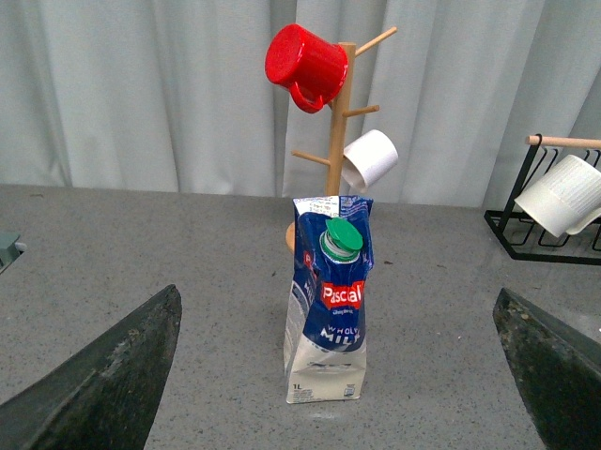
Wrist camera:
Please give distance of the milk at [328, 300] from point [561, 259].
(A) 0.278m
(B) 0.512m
(B)
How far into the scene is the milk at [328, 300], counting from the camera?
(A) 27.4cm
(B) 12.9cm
(A)
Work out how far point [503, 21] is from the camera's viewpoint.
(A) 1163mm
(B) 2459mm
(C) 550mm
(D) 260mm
(C)
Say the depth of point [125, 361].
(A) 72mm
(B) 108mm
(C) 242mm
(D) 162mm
(A)
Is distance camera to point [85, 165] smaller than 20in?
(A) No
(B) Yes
(A)
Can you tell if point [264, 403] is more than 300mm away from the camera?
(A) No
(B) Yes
(B)
